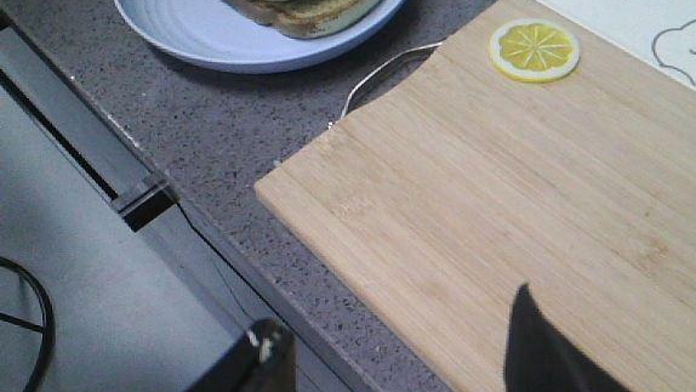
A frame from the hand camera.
To aim the arm at the blue plate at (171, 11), jog it 164 mm to the left and 41 mm up.
The remaining forward travel before the fingers are even with the blue plate is 368 mm.
